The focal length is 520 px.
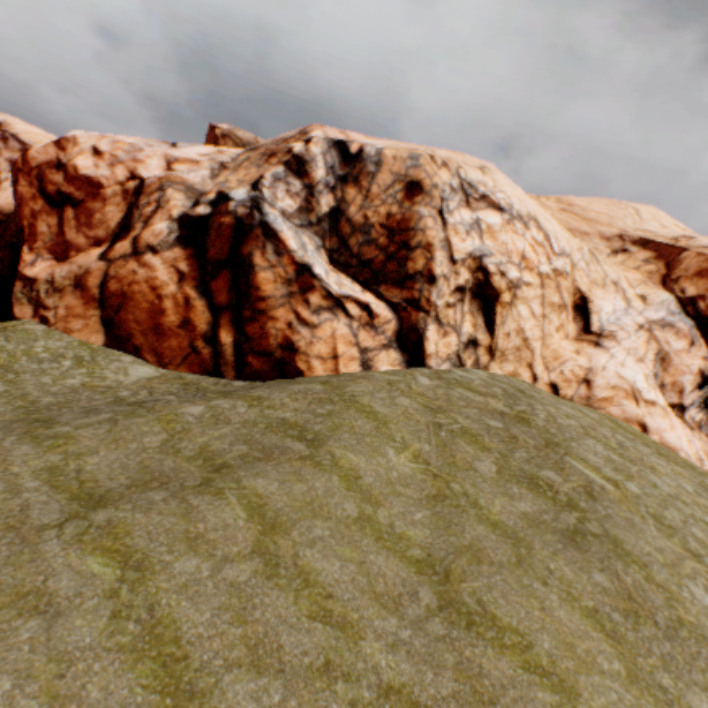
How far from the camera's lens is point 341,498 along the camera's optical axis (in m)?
13.8

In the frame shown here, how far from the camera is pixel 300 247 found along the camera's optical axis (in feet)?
82.7

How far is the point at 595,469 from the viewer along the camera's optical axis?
18.4m

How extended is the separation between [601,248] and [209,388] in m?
33.0

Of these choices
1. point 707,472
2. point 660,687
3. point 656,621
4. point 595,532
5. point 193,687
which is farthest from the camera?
point 707,472

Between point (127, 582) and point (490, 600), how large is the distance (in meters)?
7.63

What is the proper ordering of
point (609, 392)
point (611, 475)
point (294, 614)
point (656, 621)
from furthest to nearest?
point (609, 392) → point (611, 475) → point (656, 621) → point (294, 614)

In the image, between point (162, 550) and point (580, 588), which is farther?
point (580, 588)

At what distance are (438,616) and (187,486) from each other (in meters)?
7.03

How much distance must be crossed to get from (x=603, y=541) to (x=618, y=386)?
18.5 m

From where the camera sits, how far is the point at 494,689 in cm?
889

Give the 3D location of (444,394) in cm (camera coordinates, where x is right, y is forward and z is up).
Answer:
(397, 2229, -182)

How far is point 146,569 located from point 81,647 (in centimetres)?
200

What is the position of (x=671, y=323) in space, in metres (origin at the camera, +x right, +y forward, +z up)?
(21.73, 34.99, 2.01)

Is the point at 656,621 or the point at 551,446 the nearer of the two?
the point at 656,621

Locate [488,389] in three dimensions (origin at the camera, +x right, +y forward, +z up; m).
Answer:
(6.21, 23.54, -1.70)

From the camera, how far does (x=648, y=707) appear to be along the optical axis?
9884 millimetres

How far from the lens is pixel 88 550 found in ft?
34.5

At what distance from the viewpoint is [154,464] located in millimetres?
14588

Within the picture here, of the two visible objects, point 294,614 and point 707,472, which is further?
point 707,472

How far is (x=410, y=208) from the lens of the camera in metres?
26.4

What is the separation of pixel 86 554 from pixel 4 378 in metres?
15.4

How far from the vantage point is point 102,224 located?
2878 cm
